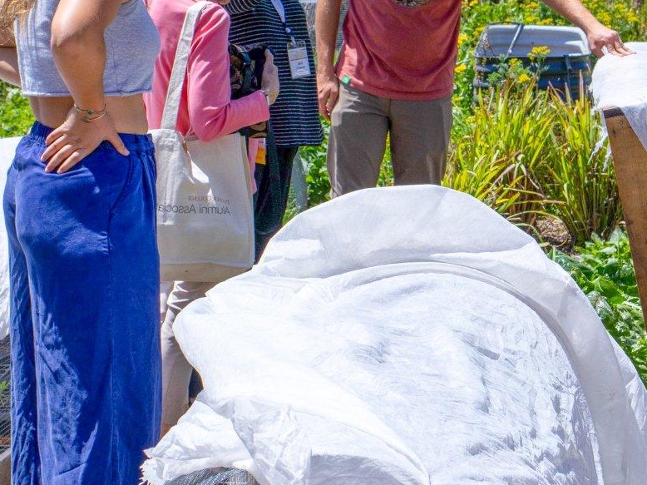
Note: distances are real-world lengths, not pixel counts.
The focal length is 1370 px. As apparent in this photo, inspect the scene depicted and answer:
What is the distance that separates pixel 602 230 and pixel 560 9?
7.03 feet

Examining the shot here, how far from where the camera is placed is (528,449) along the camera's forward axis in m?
2.22

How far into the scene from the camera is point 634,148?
3.32 meters

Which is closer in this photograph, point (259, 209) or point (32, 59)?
point (32, 59)

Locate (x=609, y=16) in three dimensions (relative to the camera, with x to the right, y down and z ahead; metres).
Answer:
(2.06, -1.63, 9.80)

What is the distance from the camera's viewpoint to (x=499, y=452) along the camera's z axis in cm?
213

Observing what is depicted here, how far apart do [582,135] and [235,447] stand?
4320 mm

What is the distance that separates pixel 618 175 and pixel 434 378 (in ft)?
4.19

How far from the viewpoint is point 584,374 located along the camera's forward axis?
2806 mm

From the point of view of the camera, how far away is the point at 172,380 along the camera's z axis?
12.5 feet

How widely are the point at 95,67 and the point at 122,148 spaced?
0.21 m

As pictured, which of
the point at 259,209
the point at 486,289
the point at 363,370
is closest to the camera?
the point at 363,370

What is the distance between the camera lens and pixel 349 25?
16.0 feet

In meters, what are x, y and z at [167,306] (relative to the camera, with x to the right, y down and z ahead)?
(-0.44, 0.18, 3.88)

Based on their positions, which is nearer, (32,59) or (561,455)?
(561,455)

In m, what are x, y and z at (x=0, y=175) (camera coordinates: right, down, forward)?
(-1.02, -0.21, 4.29)

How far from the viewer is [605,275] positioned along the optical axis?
14.6 feet

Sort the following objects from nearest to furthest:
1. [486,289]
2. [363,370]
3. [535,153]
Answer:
1. [363,370]
2. [486,289]
3. [535,153]

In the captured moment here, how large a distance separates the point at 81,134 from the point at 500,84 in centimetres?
483

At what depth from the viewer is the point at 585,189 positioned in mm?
6043

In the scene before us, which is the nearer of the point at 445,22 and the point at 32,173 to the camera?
the point at 32,173

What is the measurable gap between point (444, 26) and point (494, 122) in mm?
1692

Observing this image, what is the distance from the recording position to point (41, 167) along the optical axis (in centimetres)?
276
